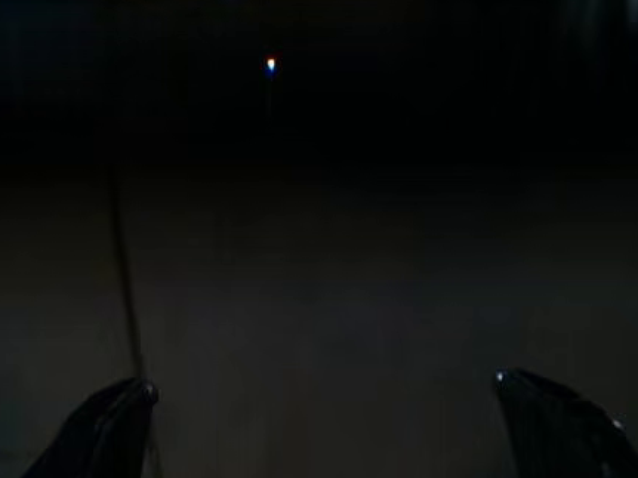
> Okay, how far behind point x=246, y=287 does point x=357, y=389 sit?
4.6 centimeters
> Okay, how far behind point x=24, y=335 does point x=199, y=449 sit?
5.6 centimeters
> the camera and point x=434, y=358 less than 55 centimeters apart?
yes
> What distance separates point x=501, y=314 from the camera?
29.9 centimeters
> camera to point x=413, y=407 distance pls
32.7 centimeters
